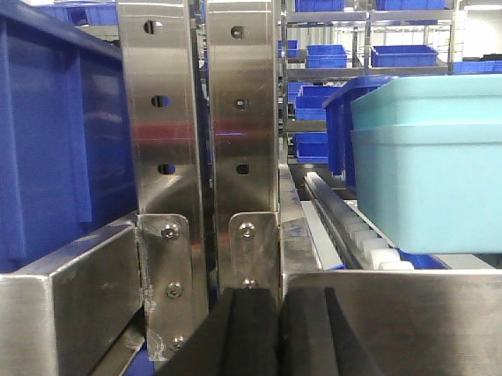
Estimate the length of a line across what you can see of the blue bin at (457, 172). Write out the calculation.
Actual size ≈ 13.4 cm
Edge pixels: (456, 76), (458, 252)
Size in the image = √((458 - 456)² + (252 - 76)²) = 176 px
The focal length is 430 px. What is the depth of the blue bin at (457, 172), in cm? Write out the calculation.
Distance from the camera = focal length · actual size / size in the image = 430 · 13.4 / 176 = 32.7 cm
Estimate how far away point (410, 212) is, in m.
0.34
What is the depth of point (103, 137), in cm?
40.3
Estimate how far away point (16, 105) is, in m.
0.28
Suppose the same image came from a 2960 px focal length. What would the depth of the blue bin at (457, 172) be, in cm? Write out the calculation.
Distance from the camera = focal length · actual size / size in the image = 2960 · 13.4 / 176 = 225.4 cm
